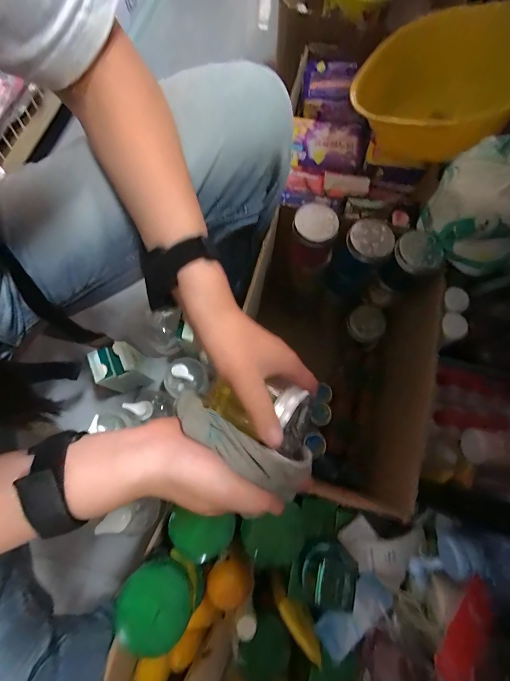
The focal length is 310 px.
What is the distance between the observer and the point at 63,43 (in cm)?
20.7

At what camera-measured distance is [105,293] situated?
1.349 ft

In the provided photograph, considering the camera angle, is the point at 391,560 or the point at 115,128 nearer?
the point at 115,128

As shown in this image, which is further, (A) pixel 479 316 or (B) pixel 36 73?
(A) pixel 479 316

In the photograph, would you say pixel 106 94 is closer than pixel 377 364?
Yes

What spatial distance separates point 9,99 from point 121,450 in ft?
2.522

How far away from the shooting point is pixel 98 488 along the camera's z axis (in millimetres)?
202

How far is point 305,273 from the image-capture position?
22.34 inches

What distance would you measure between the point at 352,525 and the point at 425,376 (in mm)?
267

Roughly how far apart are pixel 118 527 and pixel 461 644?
1.458ft

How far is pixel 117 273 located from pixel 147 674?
50.9 cm

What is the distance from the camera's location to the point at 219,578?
37.3 centimetres

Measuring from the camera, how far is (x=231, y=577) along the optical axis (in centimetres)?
37.3

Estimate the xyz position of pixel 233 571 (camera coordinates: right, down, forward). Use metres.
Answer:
(-0.027, 0.279, 0.375)

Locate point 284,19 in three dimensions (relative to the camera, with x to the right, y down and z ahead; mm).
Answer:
(56, -610, 589)

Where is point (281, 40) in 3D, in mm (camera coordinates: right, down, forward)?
(54, -601, 620)

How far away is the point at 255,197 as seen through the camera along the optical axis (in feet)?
1.110

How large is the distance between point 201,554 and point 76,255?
1.183ft

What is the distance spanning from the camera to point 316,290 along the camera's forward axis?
0.579 meters

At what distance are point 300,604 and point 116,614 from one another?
214 mm

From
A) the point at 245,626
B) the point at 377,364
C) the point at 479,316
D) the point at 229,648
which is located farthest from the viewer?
the point at 377,364

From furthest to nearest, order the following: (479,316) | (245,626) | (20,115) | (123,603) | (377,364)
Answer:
(20,115) → (377,364) → (479,316) → (245,626) → (123,603)

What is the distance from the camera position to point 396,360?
0.549 m
